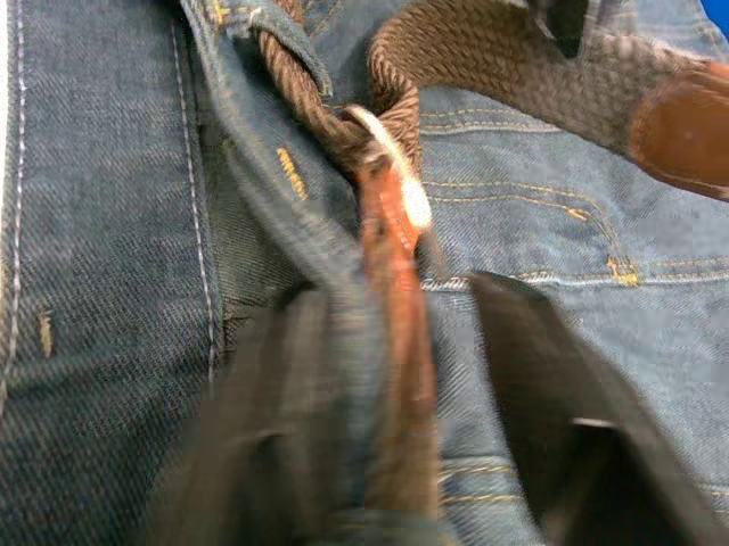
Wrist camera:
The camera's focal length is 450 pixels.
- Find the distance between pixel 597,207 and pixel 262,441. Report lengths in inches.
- 7 in
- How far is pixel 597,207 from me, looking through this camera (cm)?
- 20 cm
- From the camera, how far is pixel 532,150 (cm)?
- 19 cm
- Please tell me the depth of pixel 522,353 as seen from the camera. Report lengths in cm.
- 7 cm
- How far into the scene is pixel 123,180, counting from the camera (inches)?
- 4 in
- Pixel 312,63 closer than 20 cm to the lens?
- yep
